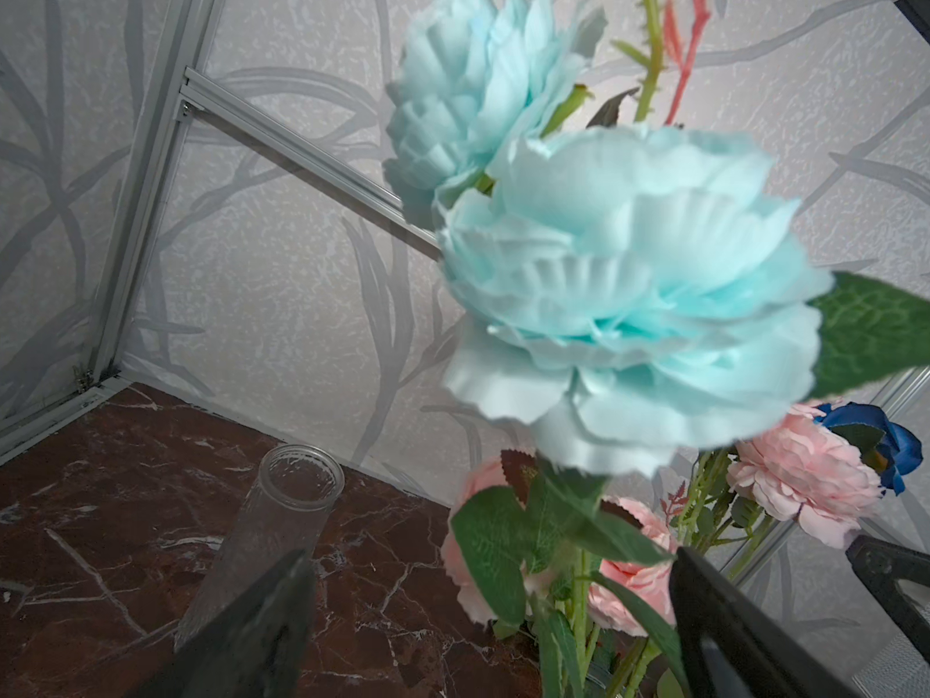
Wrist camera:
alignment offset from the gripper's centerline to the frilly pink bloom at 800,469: Right by 0.183m and down by 0.074m
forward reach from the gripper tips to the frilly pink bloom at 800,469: 0.111m
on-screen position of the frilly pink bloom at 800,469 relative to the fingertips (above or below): Above
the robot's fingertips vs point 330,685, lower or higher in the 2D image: Higher
